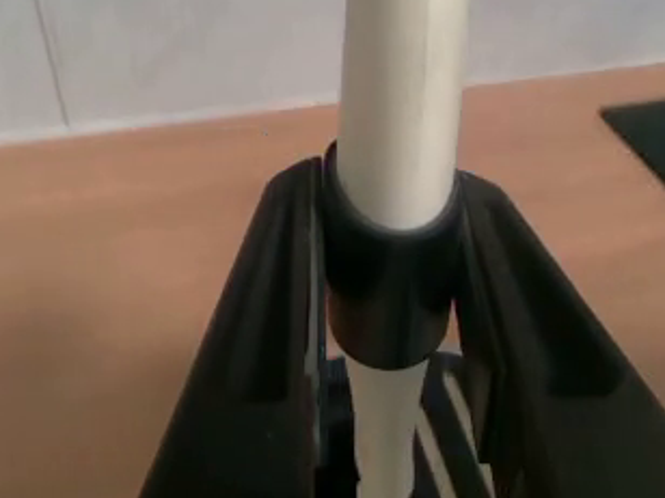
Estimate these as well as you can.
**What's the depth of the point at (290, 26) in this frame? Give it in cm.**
61.9 cm

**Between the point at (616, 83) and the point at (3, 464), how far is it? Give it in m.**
0.638 m

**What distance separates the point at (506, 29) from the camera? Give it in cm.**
66.1 cm

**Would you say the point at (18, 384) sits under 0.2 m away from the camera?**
no

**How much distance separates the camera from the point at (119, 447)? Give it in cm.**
40.6 cm

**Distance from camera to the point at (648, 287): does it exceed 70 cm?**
no

